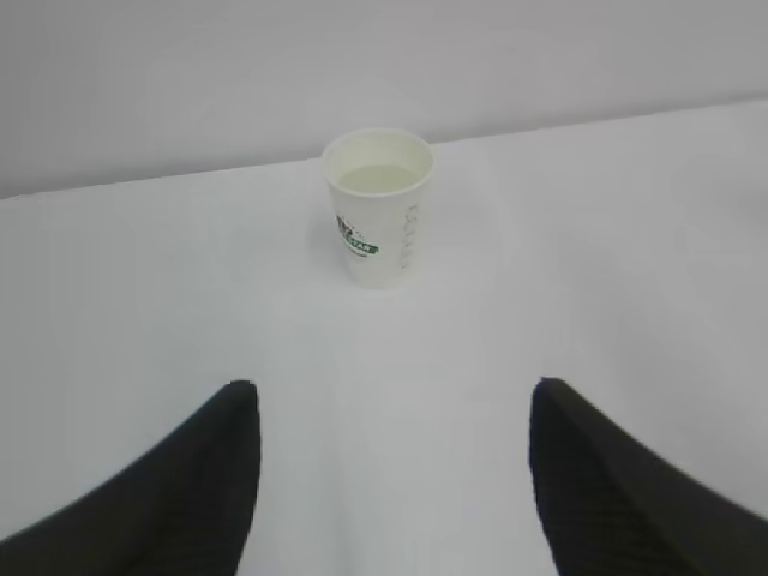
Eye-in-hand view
In the photo, the paper cup @ (377, 168) is found to the left of the gripper.
The paper cup @ (377, 168) is at a depth of 48.5 cm.
